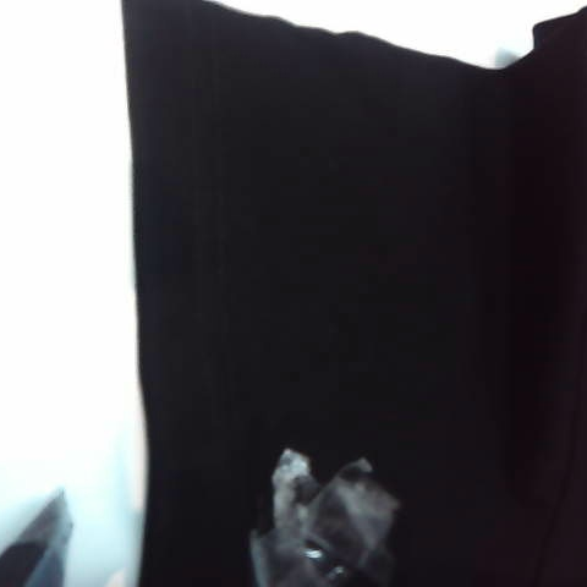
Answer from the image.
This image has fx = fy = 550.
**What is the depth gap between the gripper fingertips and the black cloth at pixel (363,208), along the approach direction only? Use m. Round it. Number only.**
0.09

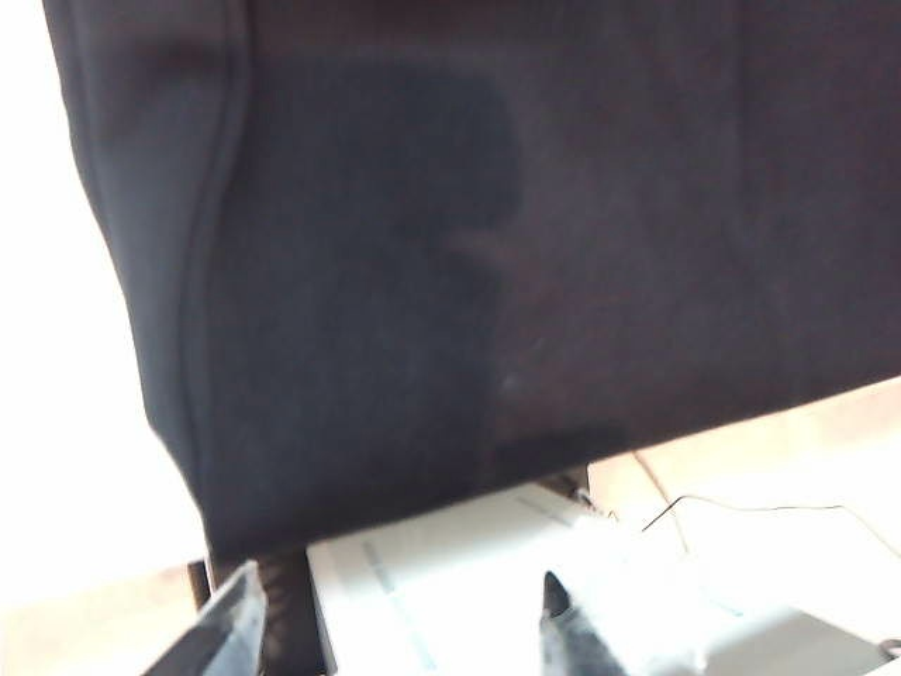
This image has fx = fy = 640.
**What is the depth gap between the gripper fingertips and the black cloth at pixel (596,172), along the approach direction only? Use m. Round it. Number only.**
0.08

